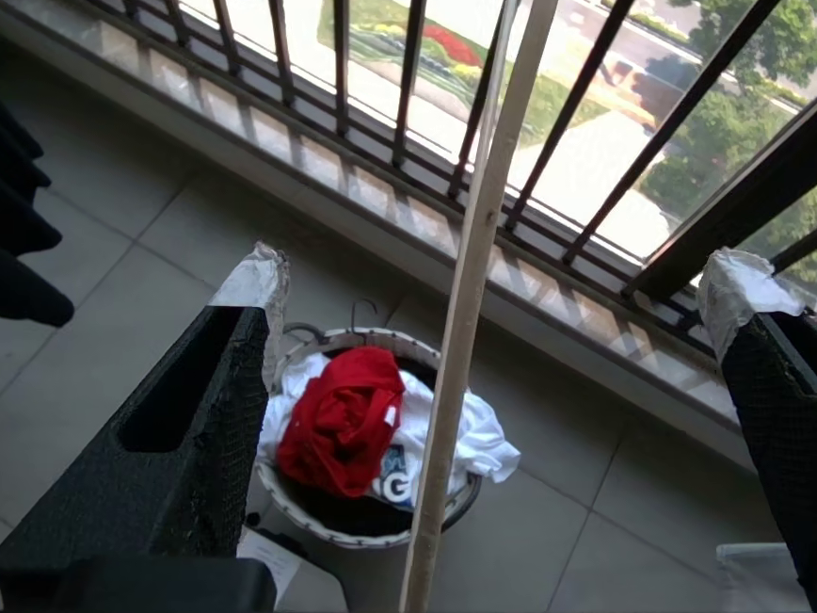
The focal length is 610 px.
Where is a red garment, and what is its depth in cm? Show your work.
Pixel: (343, 425)
Edge pixels: (317, 487), (373, 347)
Span in the image = √((373 − 317)² + (487 − 347)²) = 151 px
True span ≈ 22.1 cm
Depth = focal length × true span ÷ span in the image = 610 × 22.1 ÷ 151 = 89.3 cm
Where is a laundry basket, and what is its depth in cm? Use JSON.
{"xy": [418, 359], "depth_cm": 105.3}
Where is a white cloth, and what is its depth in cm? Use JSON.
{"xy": [485, 453], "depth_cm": 93.3}
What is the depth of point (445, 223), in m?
1.174
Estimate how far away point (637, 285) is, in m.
1.116
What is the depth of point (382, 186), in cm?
119.2
